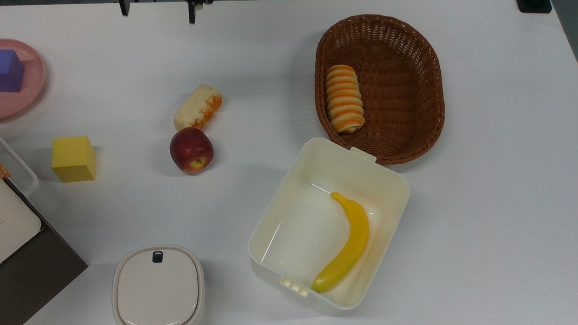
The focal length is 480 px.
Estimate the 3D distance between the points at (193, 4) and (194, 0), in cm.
0.7
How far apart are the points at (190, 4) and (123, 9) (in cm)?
9.5
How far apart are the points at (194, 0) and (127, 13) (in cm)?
10.5
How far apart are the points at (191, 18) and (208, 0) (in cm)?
4.5
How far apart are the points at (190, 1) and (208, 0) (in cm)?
2.4
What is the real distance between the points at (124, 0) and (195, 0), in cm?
9.9
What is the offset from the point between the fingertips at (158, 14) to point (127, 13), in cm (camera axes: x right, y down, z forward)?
-4.2, 0.1, -0.8
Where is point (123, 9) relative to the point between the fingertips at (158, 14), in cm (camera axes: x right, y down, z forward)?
-4.5, 0.0, -1.8
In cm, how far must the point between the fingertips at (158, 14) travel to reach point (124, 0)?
5.0
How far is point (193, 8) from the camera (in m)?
0.639
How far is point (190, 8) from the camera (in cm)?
63.4
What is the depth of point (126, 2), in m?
0.647
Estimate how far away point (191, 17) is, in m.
0.651
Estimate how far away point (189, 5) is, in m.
0.630
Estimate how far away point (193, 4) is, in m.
0.625
